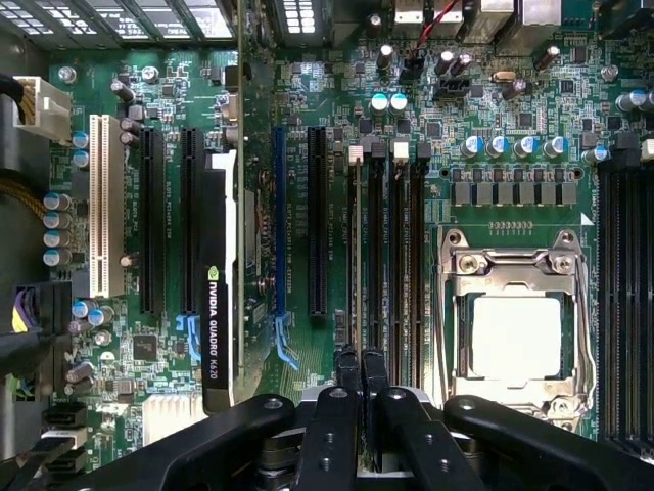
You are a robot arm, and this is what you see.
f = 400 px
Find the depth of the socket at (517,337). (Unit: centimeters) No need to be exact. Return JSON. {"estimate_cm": 19}
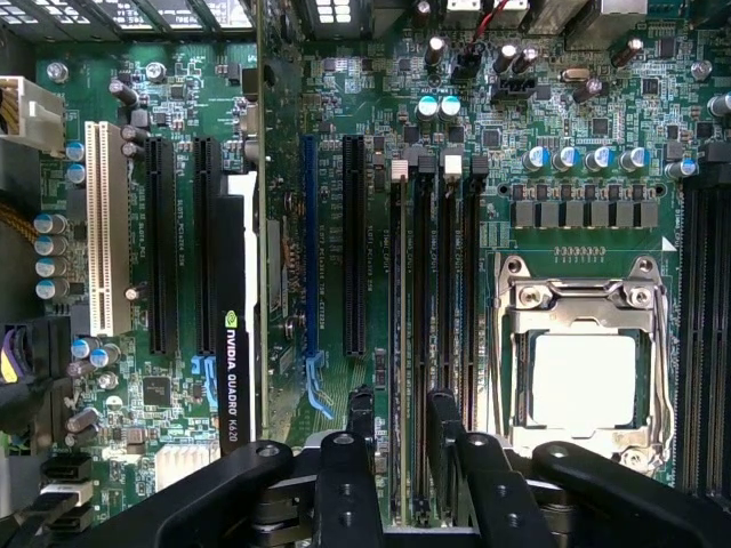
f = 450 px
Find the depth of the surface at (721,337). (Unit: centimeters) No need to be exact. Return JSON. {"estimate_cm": 19}
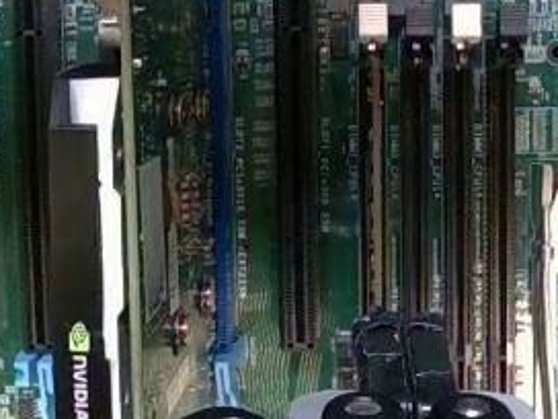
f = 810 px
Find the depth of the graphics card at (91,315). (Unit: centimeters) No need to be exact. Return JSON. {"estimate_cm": 13}
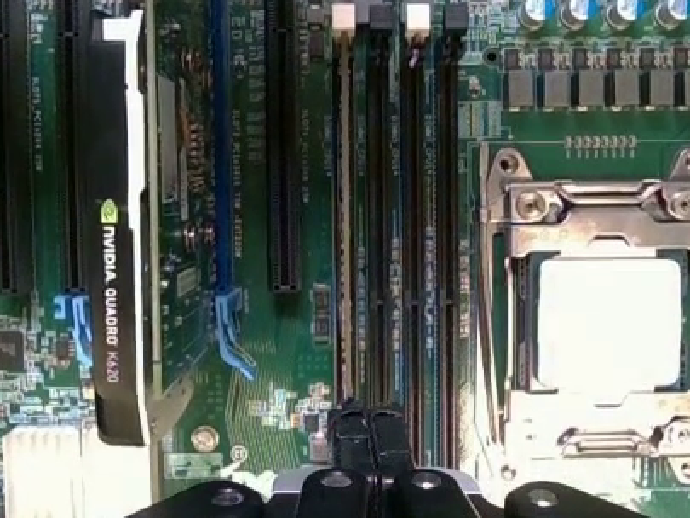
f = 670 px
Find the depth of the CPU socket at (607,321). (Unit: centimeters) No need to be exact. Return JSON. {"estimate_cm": 20}
